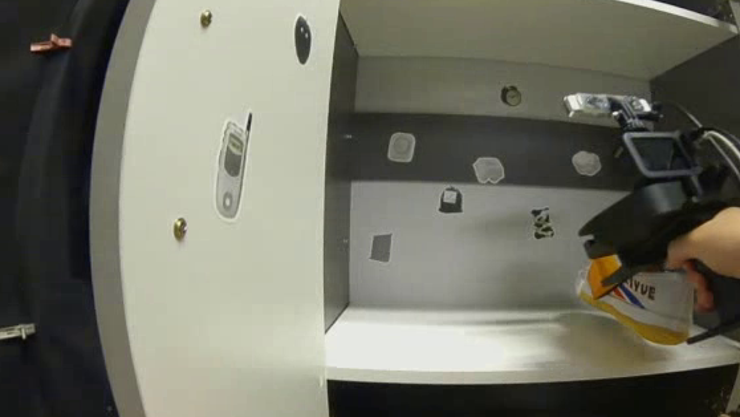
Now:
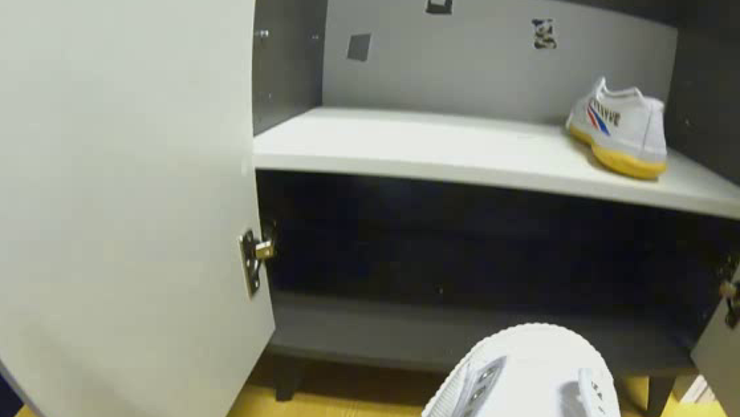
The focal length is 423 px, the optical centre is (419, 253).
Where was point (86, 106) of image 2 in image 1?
[236, 351]
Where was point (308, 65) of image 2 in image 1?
[338, 267]
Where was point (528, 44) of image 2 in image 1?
[529, 235]
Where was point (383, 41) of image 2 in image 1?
[403, 241]
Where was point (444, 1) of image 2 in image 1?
[455, 199]
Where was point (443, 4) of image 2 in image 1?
[454, 202]
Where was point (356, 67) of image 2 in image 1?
[379, 267]
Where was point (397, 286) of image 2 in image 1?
out of view
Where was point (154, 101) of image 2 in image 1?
[271, 335]
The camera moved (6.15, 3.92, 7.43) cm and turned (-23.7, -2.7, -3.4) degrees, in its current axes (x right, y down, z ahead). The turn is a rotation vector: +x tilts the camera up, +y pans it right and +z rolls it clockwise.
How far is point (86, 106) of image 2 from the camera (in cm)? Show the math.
In image 1: (236, 351)
Lens distortion: too large to triangulate
Estimated depth ~ 13.3 cm
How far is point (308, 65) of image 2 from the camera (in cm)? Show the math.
In image 1: (338, 267)
Lens distortion: too large to triangulate
Estimated depth ~ 45.9 cm
